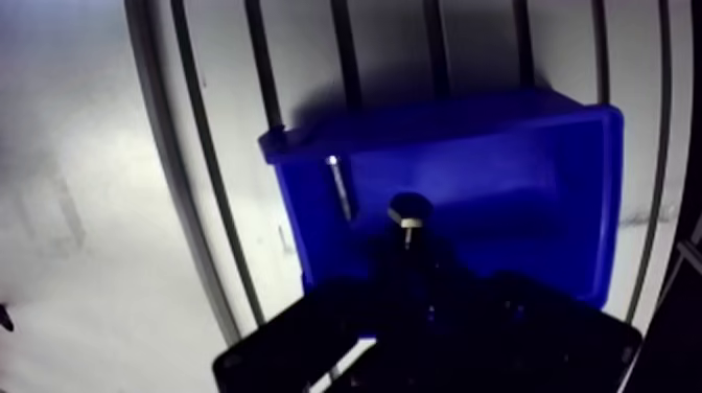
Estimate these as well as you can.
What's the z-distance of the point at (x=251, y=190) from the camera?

0.258 metres.

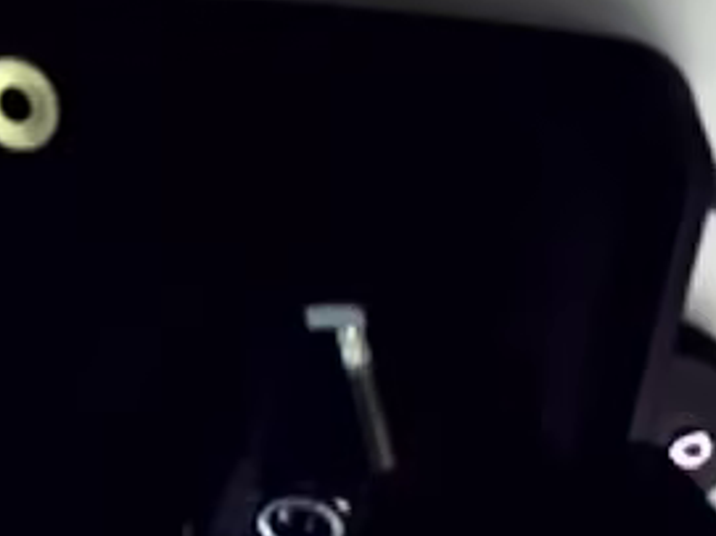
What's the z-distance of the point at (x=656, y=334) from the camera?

0.160 metres.

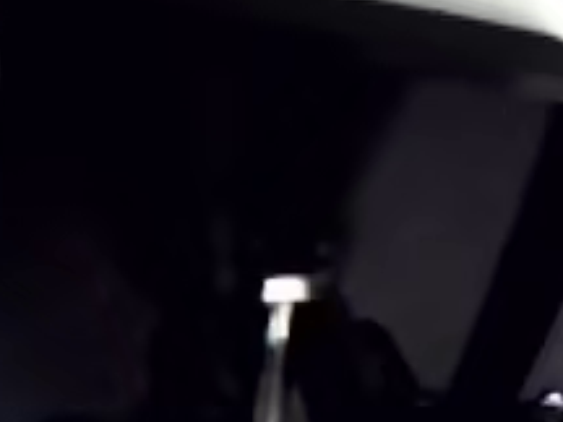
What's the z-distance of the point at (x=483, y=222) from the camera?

0.184 metres.

